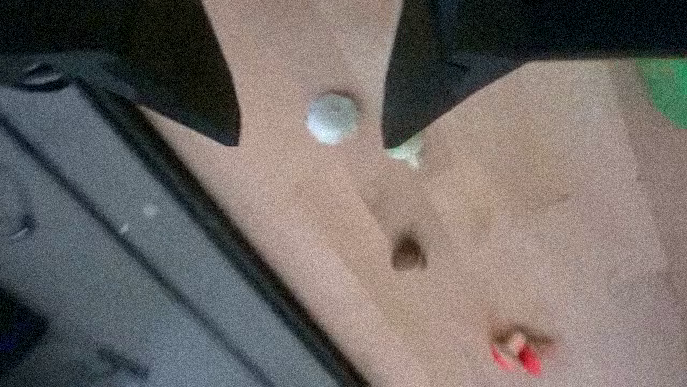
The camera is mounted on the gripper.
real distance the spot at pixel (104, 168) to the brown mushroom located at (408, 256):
136 centimetres.
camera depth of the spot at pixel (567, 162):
25 centimetres.
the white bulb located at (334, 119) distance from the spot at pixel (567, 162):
17 centimetres.
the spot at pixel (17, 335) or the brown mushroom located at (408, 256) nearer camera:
The brown mushroom located at (408, 256).
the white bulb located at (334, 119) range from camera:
23 centimetres.
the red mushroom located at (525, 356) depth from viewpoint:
32 centimetres.
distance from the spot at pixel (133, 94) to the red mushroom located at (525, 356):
37 centimetres.
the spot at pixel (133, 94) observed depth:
7 centimetres.
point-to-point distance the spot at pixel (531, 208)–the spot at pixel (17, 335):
231 centimetres.
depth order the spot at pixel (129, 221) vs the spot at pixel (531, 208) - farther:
The spot at pixel (129, 221).
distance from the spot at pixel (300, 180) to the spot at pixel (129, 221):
137 centimetres.
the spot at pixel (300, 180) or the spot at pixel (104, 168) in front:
The spot at pixel (300, 180).
